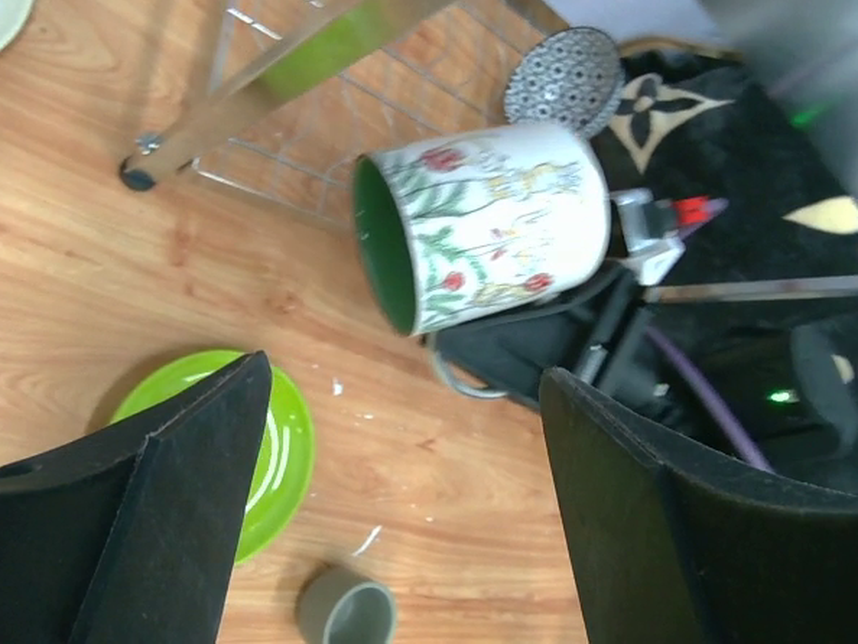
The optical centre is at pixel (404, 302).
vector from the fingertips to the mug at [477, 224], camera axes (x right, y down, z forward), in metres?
[0.035, -0.056, 0.121]
